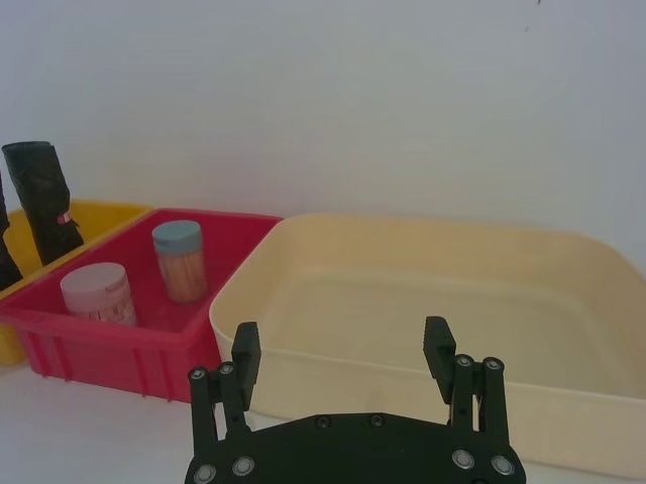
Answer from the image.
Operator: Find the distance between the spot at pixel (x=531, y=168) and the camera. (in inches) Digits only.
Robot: 17.9
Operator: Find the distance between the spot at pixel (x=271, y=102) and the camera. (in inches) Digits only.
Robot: 19.3
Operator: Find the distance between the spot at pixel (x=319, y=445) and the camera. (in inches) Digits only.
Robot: 4.1
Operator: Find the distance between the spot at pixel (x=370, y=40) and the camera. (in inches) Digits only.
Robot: 17.2
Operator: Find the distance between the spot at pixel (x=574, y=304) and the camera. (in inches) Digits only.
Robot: 16.8
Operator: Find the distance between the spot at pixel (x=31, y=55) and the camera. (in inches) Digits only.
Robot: 21.3
